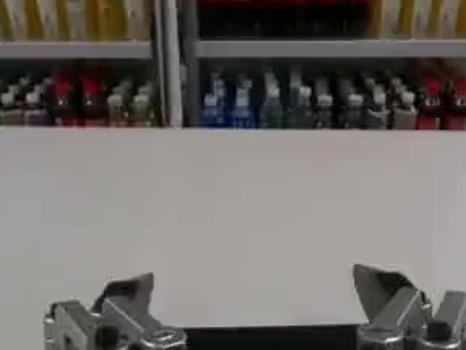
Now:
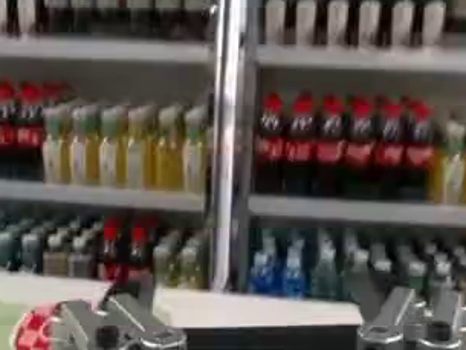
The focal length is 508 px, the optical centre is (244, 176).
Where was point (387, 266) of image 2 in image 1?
[329, 100]
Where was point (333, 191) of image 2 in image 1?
[277, 30]
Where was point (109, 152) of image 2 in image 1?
[48, 3]
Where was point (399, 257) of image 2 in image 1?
[340, 90]
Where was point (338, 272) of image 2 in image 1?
[284, 109]
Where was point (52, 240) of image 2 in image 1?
[5, 98]
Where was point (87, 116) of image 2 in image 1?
out of view
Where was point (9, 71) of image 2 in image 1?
out of view
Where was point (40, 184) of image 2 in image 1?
out of view
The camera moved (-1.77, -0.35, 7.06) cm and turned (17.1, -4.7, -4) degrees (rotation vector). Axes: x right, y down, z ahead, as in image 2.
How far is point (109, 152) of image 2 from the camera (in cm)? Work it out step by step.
Same point in image 1: (48, 3)
Lens distortion: small
Corrected for the turn = (48, 3) rotated by (-17.1, 4.7, 4) degrees = (110, 153)
Shift in x = 110 - 109 = 1 px, too small to triangulate
Depth by eye ≈ 126.9 cm
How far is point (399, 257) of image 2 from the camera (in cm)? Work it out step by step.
Same point in image 1: (340, 90)
Lens distortion: small
Corrected for the turn = (340, 90) rotated by (-17.1, 4.7, 4) degrees = (384, 251)
Shift in x = 384 - 399 = -15 px
Pixels from centre = 384 - 244 = 140 px
Depth = (focal length · move right - pixels from centre · move ahead) / shift = (508 · (-1.77) - 140 · 7.06) / (-15) = (-899.16 - 988.4) / (-15) = -1887.56 / (-15) = 125.8 cm
